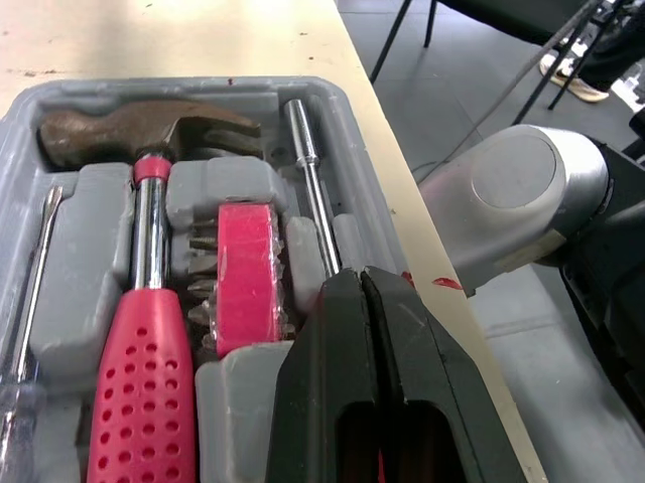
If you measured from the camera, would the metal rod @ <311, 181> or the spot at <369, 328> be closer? the spot at <369, 328>
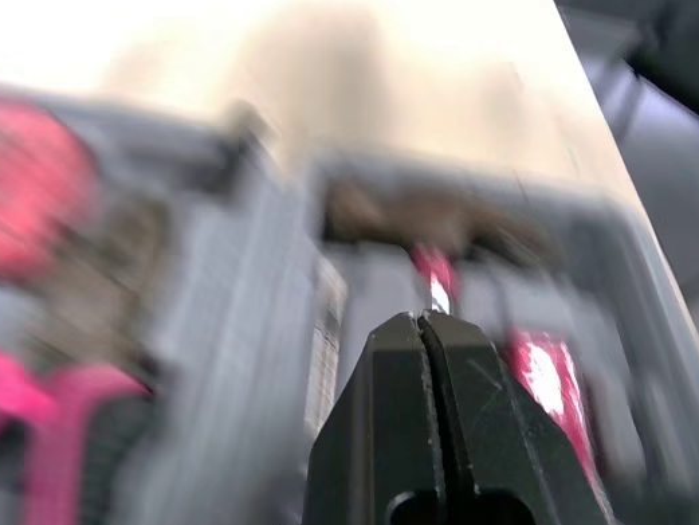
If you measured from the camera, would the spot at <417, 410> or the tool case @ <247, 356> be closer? the spot at <417, 410>
